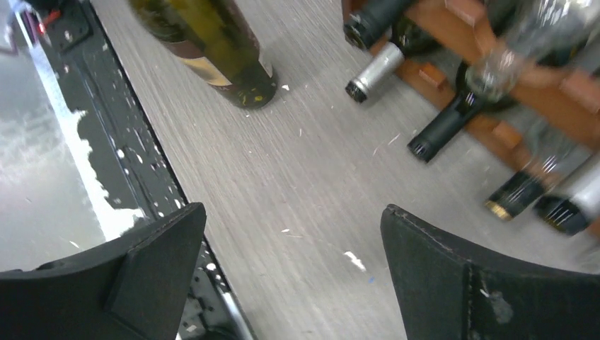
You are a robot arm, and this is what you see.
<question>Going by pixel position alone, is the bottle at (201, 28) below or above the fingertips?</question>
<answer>The bottle at (201, 28) appears above the fingertips in the 2D image.</answer>
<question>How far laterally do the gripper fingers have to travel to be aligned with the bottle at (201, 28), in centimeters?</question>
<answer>Something like 7.3 cm to the left.</answer>
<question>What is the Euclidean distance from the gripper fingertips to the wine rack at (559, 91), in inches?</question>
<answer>Around 7.8 in to the wine rack at (559, 91).</answer>
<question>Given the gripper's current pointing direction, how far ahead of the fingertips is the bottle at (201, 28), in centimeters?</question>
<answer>It's 16.4 cm.</answer>
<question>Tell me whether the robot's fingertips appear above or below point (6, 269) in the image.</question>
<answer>The robot's fingertips appear above point (6, 269) in the image.</answer>
